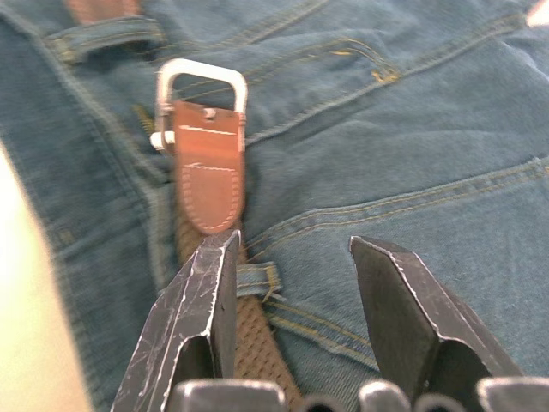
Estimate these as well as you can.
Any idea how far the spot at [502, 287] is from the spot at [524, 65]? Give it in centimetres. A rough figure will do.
16 centimetres
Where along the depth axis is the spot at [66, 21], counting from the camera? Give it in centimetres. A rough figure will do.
18 centimetres
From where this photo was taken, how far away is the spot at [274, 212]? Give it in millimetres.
166 millimetres
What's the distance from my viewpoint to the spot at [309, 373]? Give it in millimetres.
143 millimetres
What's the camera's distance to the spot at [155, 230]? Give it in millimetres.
155 millimetres
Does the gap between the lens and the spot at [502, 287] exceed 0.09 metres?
Yes
